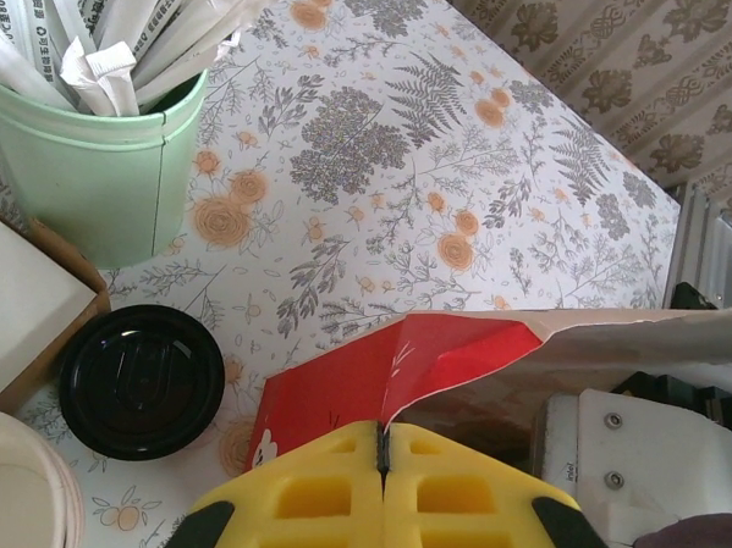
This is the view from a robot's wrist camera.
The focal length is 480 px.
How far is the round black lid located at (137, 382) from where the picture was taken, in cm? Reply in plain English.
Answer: About 29.3 cm from the camera.
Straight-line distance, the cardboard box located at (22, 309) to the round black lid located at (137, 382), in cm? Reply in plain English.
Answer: I get 7.4 cm.
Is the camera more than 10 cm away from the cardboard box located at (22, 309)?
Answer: Yes.
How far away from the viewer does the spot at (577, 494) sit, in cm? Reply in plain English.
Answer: The depth is 15.4 cm.
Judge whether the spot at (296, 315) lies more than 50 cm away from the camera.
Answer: No.
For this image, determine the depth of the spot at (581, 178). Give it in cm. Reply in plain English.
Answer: About 60.2 cm.
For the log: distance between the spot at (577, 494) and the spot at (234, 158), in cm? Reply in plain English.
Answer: Estimated: 35.7 cm.
